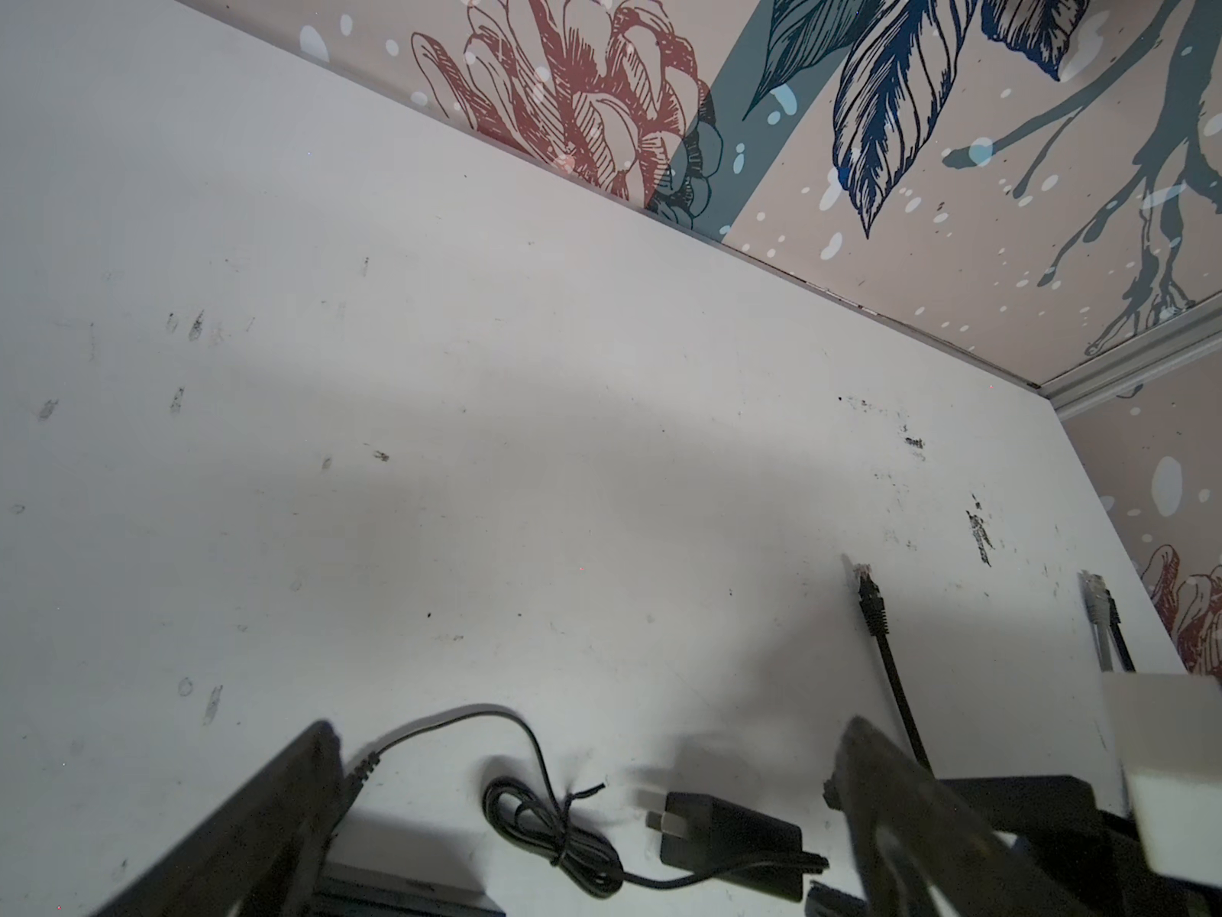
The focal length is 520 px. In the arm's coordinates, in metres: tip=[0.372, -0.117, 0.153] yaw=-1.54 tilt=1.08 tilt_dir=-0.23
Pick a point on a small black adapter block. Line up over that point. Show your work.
Small black adapter block: pixel (728, 834)
Spot straight below the gripper: (423, 770)
Offset right in the picture ≈ 0.118 m
Offset up in the picture ≈ -0.022 m
Picture right, in the arm's axes = (cos(yaw), sin(yaw)) = (cos(-1.54), sin(-1.54)) = (0.031, -1.000)
Picture up, in the arm's axes = (-sin(yaw), cos(yaw)) = (1.000, 0.031)
Move = offset right × picture right + offset up × picture up = 0.118 × (0.031, -1.000) + (-0.022) × (1.000, 0.031) = (-0.018, -0.119) m
Goal = tip + move = (0.372, -0.117) + (-0.018, -0.119) = (0.354, -0.236) m
Length of the move = √((-0.018)² + (-0.119)²) = 0.120 m
Lined up before moving (within 0.02 m)? 0.120 ≥ 0.02, so no
